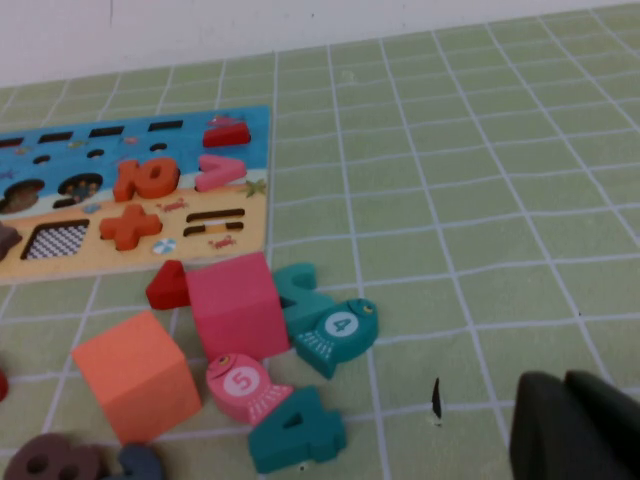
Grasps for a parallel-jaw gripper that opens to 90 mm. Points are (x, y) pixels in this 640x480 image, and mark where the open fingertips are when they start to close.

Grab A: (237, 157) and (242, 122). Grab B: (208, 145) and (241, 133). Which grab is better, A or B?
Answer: A

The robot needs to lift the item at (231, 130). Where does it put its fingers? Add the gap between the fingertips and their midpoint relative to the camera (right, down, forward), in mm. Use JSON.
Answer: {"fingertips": [[190, 146], [263, 134]], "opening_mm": 52, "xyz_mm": [-59, -75, 424]}

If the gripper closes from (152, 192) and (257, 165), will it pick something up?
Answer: No

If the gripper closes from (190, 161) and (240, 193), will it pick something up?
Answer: Yes

